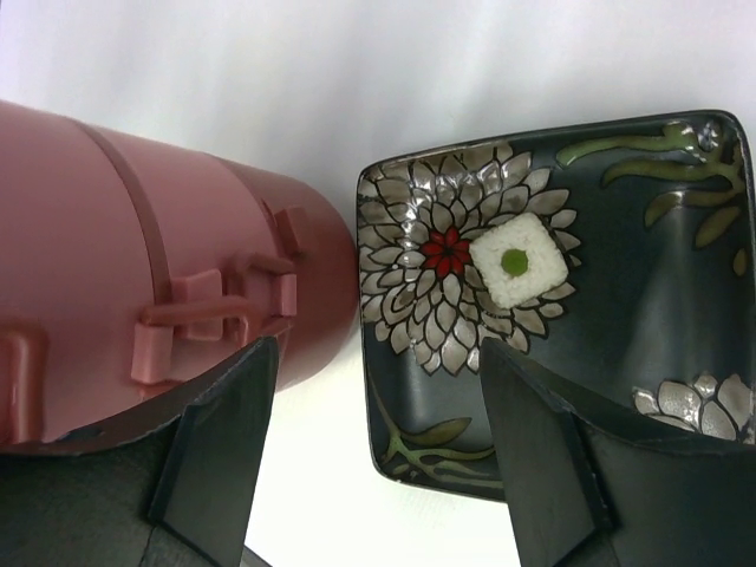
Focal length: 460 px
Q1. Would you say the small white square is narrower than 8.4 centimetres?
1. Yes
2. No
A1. 1. Yes

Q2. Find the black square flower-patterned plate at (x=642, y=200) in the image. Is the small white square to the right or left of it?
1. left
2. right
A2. 1. left

